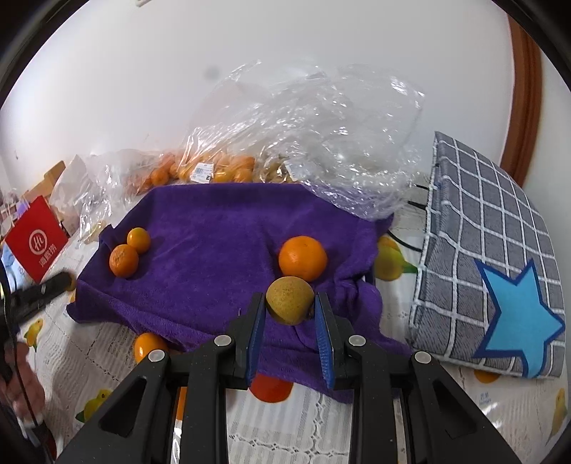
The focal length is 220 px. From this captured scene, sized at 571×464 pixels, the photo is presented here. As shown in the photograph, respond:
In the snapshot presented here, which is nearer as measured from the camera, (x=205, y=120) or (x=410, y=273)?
(x=410, y=273)

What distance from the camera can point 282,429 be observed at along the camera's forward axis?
0.382 ft

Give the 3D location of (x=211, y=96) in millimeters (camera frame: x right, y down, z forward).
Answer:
(-140, -266, 315)

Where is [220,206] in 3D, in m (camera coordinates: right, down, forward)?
(-0.099, -0.052, 0.300)

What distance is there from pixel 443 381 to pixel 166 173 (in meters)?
0.51

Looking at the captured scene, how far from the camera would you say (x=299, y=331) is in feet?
0.53

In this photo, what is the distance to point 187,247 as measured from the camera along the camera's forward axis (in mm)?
252

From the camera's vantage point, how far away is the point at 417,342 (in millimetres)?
137

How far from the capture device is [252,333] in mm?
85

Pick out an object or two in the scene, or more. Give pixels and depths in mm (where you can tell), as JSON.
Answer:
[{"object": "larger orange", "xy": [303, 258], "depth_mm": 188}, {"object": "yellow-green fruit", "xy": [289, 300], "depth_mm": 117}, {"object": "purple towel", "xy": [214, 228], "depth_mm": 275}, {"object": "blue star", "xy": [519, 315]}]

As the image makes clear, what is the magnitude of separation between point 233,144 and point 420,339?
1.299ft

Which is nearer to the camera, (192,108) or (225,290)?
(225,290)

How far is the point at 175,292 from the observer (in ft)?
0.68

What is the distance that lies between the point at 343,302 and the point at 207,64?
19.04 inches

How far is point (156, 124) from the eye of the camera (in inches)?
16.27

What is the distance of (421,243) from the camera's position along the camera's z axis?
0.23 meters

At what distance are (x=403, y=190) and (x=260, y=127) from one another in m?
0.26

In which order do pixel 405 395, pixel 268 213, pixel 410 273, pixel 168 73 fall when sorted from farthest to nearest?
pixel 168 73, pixel 268 213, pixel 410 273, pixel 405 395
